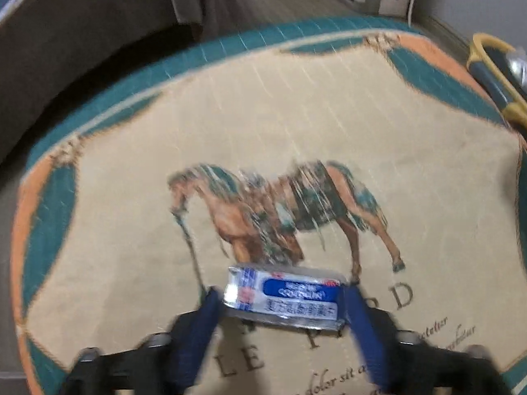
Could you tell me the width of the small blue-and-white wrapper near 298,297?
1 inch wide.

